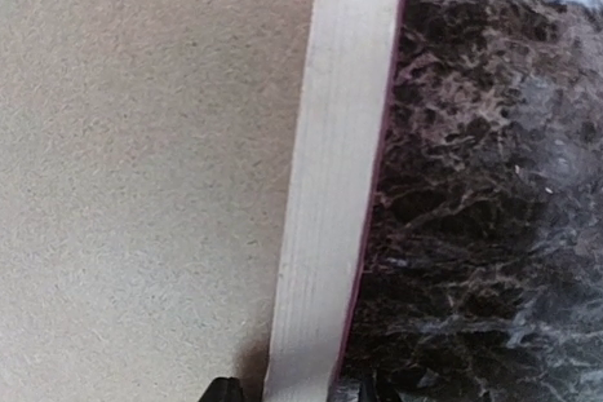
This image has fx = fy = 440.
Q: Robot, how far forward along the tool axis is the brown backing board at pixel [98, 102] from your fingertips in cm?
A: approx. 3 cm
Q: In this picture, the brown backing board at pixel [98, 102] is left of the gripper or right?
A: left
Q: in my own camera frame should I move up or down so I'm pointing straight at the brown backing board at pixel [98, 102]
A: up
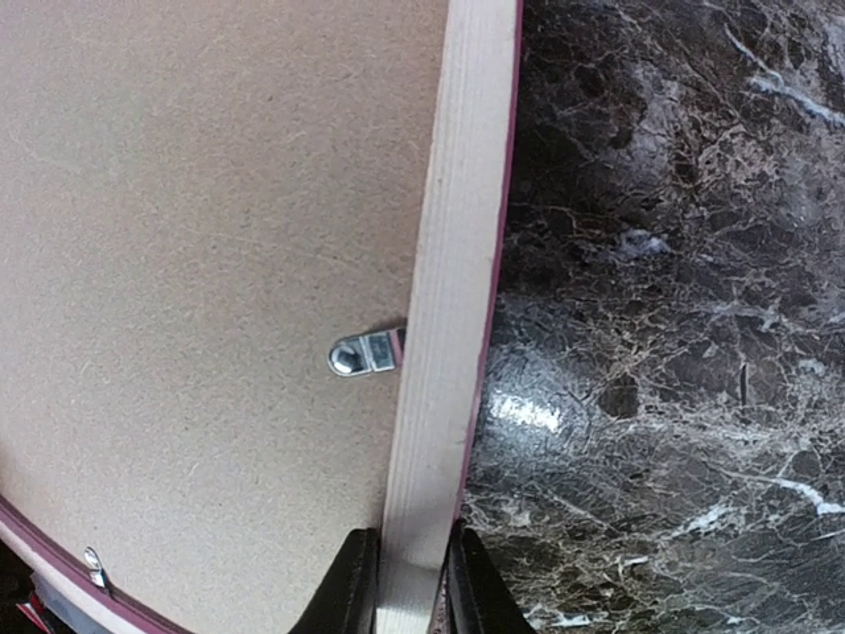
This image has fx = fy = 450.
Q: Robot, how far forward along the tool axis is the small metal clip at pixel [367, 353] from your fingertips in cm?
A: approx. 4 cm
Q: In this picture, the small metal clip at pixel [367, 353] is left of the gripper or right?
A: left
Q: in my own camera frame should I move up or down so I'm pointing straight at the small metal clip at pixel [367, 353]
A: up
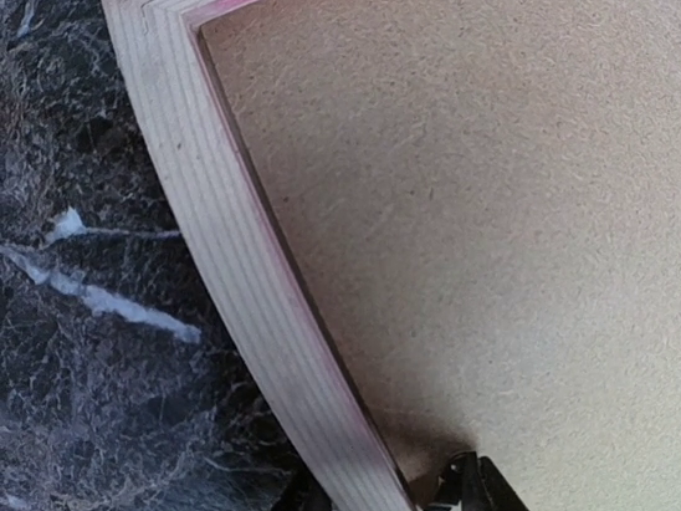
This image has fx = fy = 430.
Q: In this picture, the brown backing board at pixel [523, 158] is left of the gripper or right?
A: right
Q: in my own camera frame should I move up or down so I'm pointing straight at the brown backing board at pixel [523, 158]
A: up
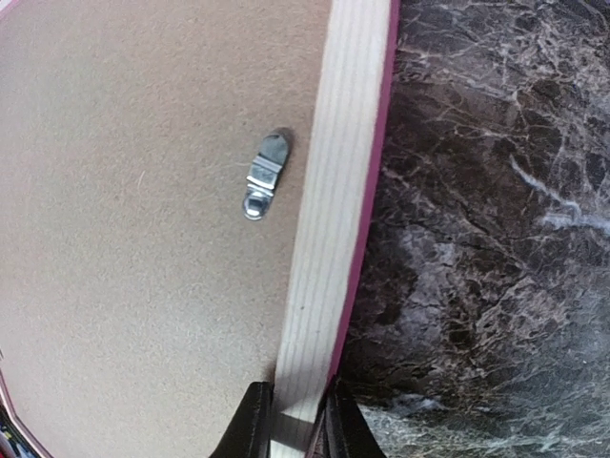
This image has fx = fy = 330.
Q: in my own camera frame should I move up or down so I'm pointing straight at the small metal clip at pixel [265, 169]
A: up
